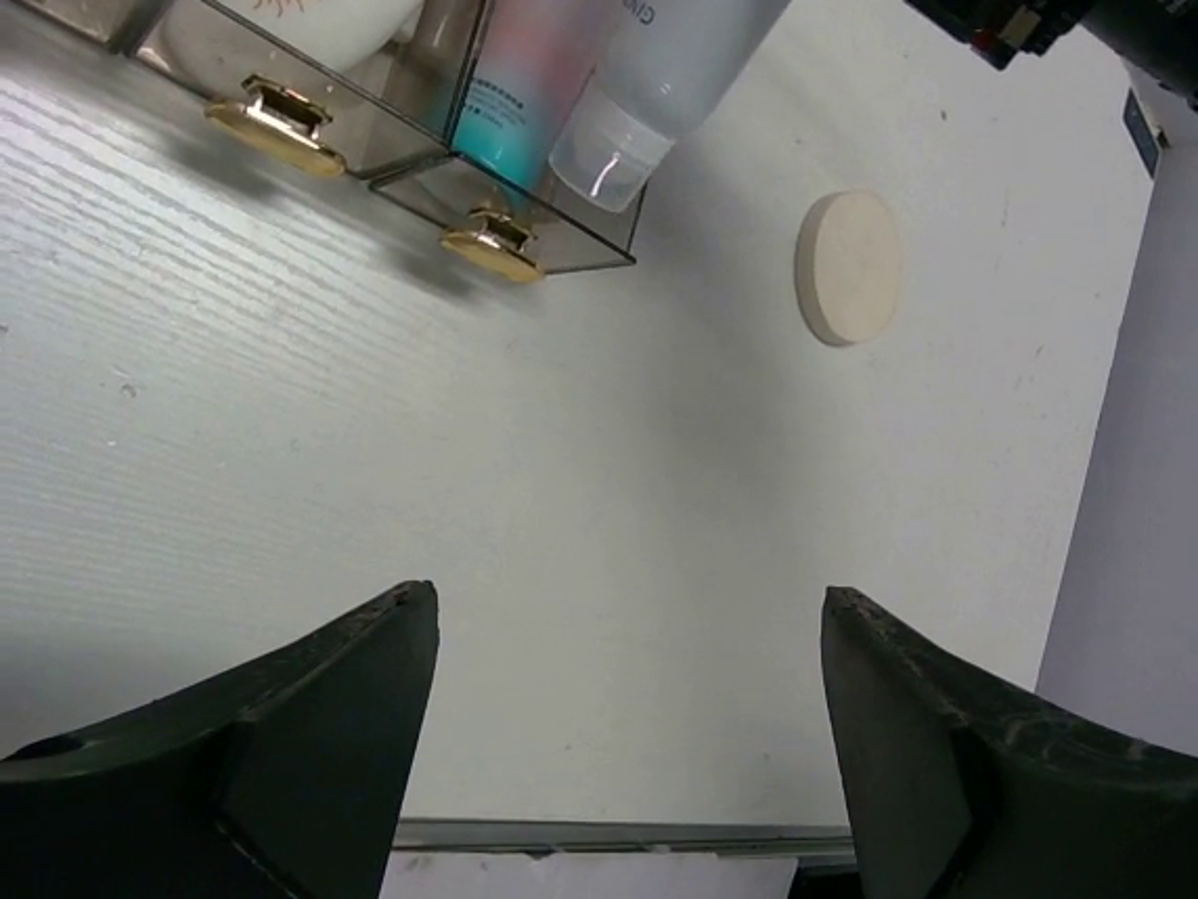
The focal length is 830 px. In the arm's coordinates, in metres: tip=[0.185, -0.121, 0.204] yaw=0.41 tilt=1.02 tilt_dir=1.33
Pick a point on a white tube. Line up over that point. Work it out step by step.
White tube: pixel (677, 53)
Going straight down, the gripper lands at: (251, 503)
Gap right in the image ≈ 0.091 m
Gap up in the image ≈ 0.141 m
Image right, in the arm's axes = (cos(yaw), sin(yaw)) = (cos(0.41), sin(0.41)) = (0.917, 0.399)
Image up, in the arm's axes = (-sin(yaw), cos(yaw)) = (-0.399, 0.917)
Move = gap right · image right + gap up · image up = 0.091 · (0.917, 0.399) + 0.141 · (-0.399, 0.917) = (0.027, 0.166) m
Target = tip + move = (0.185, -0.121) + (0.027, 0.166) = (0.212, 0.045) m
Distance to move = √(0.027² + 0.166²) = 0.168 m
Lined up already (within 0.02 m)? 0.168 ≥ 0.02, so no
